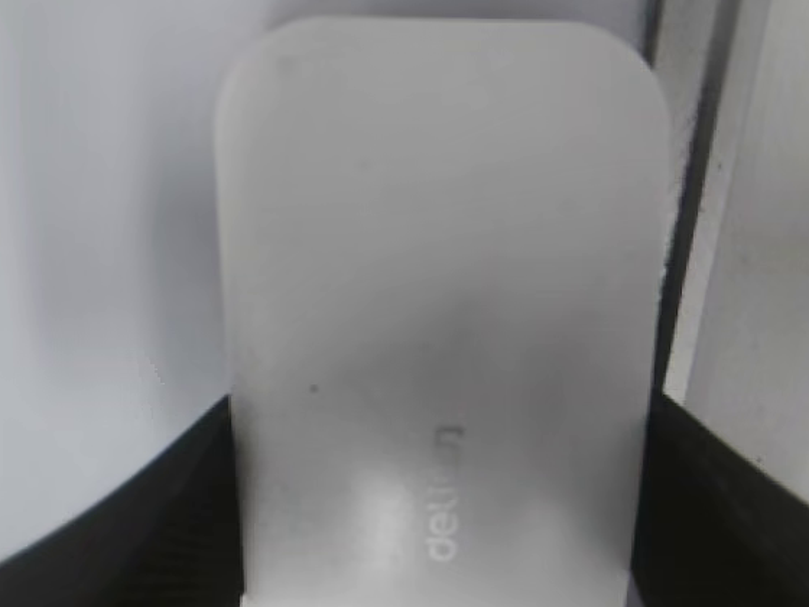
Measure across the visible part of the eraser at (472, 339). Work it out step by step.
Real size ≈ 6.0 cm
Endpoints: (228, 339), (653, 339)
Size in pixels = 653 − 228 = 425 px
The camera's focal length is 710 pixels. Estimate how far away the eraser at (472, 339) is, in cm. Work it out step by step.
Depth = focal length × real size ÷ size in pixels = 710 × 6.0 ÷ 425 = 10.0 cm
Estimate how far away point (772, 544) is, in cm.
7.5
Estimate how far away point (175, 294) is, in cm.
12.8
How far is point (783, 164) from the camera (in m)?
0.132
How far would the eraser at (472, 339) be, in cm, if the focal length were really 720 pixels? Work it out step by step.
Depth = focal length × real size ÷ size in pixels = 720 × 6.0 ÷ 425 = 10.2 cm
